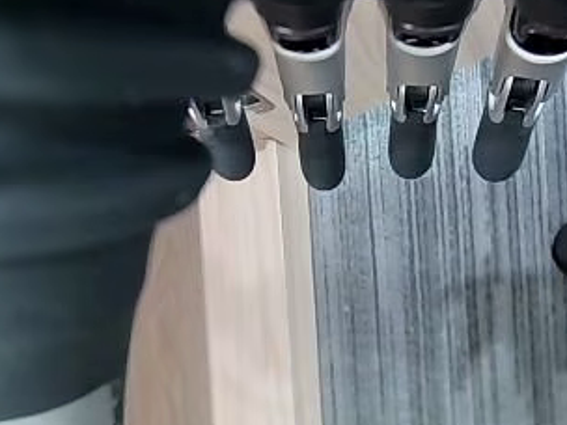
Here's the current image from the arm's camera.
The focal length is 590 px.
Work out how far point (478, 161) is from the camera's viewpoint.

183 mm

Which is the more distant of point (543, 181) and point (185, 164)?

point (543, 181)

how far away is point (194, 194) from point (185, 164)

6 mm

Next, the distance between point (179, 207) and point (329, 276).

625 mm

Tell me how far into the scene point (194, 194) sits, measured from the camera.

70 mm

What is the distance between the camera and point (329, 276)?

685 mm

